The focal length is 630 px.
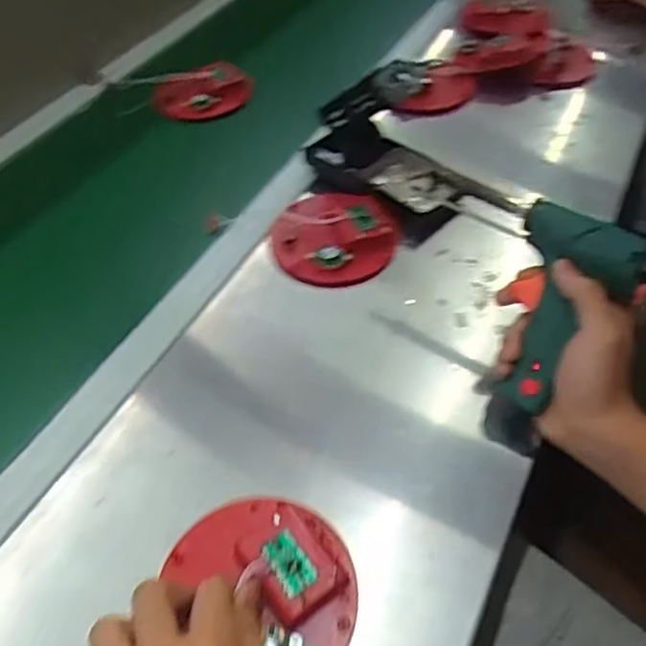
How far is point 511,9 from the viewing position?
0.878 m

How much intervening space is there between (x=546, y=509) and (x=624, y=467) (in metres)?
0.660

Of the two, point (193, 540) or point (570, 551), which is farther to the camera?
point (570, 551)

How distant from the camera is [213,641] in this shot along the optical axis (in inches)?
12.35

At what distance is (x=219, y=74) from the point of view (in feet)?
2.695

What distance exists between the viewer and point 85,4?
25.42 inches

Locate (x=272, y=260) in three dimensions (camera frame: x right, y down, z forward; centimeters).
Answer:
(-4.7, -5.9, 58.6)

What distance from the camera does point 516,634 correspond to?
0.490 meters

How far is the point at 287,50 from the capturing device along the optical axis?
864mm

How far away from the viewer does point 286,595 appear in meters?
0.370

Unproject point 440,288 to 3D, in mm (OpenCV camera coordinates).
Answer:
(106, -31, 567)

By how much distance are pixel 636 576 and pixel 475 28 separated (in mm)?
895

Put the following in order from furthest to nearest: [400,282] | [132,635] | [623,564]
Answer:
1. [623,564]
2. [400,282]
3. [132,635]

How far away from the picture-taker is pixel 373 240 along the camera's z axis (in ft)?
1.922

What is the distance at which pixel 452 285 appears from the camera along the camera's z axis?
56.8 cm

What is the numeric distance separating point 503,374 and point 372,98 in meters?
0.303

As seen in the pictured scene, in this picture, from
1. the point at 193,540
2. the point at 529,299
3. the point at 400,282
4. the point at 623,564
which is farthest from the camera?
the point at 623,564

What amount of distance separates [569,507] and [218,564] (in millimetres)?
801

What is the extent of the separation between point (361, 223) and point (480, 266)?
0.387 feet

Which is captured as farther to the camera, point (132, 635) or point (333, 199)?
point (333, 199)

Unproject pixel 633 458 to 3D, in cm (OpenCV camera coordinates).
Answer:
(21.1, 9.2, 42.7)

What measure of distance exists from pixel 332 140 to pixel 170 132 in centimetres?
27.4

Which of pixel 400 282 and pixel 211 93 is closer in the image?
pixel 400 282
